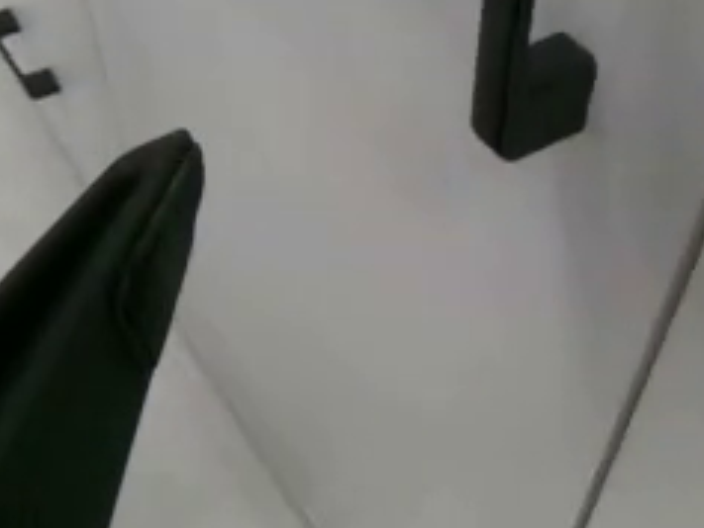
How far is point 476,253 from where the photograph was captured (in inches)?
9.62

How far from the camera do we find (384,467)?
427 mm

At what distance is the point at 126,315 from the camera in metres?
0.105

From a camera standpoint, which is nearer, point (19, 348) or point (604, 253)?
point (19, 348)

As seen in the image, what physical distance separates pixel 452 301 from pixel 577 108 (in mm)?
108

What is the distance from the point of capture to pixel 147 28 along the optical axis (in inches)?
18.29

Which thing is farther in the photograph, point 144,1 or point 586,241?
point 144,1

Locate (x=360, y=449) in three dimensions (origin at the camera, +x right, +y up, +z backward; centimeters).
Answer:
(0.5, -8.4, -45.3)

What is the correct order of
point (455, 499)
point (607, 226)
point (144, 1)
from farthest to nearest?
point (144, 1) → point (455, 499) → point (607, 226)

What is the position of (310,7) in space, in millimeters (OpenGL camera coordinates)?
(-12, 73, -271)

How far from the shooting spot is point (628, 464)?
0.222 meters

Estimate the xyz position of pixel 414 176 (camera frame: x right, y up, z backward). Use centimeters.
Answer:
(1.7, 2.4, -25.8)

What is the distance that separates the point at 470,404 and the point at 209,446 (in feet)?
1.697

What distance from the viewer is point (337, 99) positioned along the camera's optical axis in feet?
0.935

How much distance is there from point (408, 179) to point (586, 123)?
91mm

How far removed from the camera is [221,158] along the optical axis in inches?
17.58

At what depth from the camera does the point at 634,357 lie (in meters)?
0.200

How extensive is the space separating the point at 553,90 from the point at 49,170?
2.806 feet

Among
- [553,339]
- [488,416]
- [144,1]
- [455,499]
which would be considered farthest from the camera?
[144,1]

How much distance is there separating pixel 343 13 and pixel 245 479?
56.5 cm

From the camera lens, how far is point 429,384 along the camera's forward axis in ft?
1.063

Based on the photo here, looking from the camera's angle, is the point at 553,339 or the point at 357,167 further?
the point at 357,167
